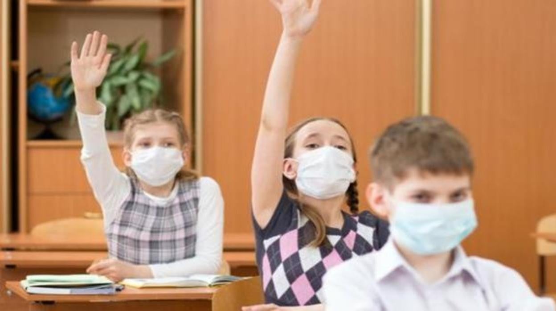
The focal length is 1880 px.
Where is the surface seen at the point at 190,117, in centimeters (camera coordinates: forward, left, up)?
(973, 45, 20)

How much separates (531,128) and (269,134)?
245 inches

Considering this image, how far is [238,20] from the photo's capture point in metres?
9.76

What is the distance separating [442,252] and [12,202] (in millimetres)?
6992

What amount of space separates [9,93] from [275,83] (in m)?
5.58

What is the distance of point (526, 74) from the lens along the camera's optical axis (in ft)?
33.4

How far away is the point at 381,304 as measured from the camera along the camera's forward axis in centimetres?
296

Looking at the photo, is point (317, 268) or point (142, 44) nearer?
point (317, 268)

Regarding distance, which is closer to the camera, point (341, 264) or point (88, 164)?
point (341, 264)

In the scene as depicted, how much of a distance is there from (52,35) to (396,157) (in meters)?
7.47

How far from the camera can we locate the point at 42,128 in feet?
32.9

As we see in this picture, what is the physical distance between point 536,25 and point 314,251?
19.9ft

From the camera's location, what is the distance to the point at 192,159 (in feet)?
32.2

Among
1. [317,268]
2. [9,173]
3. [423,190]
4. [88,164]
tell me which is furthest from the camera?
[9,173]

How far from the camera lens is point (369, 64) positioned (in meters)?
10.00

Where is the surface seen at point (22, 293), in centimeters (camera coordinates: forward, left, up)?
(483, 66, -35)

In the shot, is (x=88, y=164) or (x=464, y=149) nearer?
(x=464, y=149)

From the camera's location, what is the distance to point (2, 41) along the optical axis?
9.35m

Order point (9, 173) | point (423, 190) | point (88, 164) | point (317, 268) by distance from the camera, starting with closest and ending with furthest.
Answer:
1. point (423, 190)
2. point (317, 268)
3. point (88, 164)
4. point (9, 173)

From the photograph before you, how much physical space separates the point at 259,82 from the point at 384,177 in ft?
22.4

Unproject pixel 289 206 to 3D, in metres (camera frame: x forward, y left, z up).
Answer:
(4.35, -0.03, -0.12)

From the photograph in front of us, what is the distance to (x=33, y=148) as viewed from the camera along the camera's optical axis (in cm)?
952

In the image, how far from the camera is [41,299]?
4.74 meters
